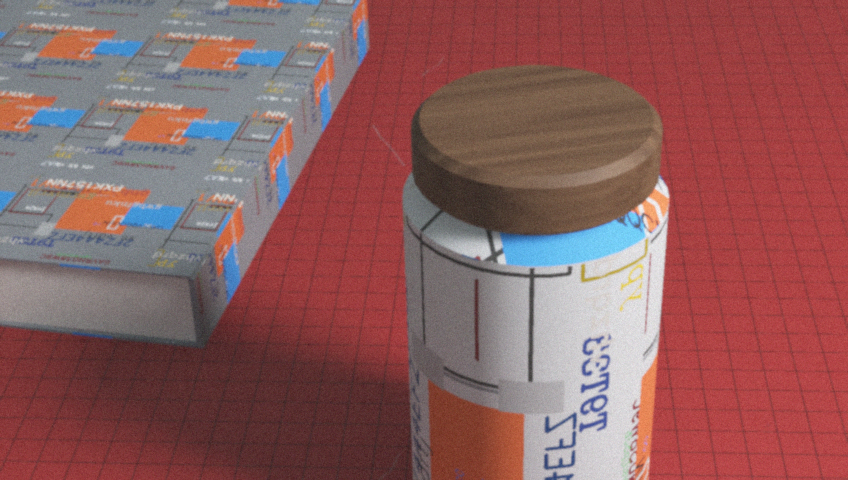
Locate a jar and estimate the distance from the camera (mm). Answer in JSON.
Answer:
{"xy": [534, 276], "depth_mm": 323}

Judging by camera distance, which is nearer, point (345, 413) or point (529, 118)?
point (529, 118)

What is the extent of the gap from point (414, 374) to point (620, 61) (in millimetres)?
294

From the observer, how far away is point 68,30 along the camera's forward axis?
60.0 centimetres

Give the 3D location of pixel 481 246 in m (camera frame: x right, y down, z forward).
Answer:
(0.013, 0.001, 0.325)

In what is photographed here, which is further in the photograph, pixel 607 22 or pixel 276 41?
pixel 607 22

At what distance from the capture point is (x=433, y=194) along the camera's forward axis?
1.079 ft

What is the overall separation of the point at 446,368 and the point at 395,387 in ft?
0.323

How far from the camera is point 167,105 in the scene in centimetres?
54.2

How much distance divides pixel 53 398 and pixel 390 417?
0.101m

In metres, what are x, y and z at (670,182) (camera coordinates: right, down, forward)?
(0.089, -0.021, 0.540)

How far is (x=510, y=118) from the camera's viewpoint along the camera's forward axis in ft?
1.102

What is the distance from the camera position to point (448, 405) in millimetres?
353

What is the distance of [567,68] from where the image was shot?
1.170ft

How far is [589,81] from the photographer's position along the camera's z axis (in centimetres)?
35.0

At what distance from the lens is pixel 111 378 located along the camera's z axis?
1.480ft

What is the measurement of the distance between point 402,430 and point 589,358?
0.340 feet

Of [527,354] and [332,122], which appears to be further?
[332,122]
